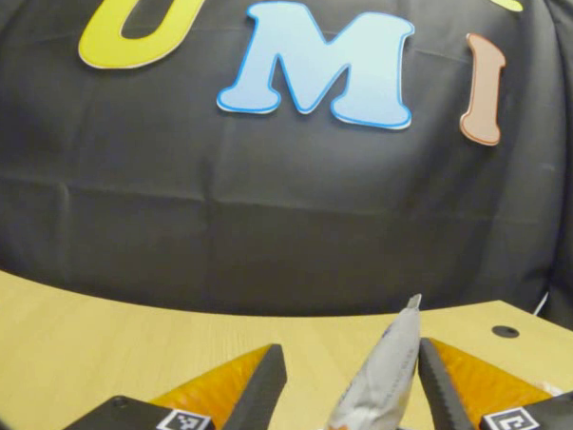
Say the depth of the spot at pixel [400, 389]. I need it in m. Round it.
0.10 m or so.
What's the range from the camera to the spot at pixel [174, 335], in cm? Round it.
Roughly 41 cm from the viewpoint.
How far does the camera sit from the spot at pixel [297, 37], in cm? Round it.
That's 58 cm.
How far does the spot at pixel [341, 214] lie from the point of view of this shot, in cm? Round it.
Depth: 60 cm.
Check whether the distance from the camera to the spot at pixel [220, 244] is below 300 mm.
no
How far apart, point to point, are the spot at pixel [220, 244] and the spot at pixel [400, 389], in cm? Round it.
~51 cm
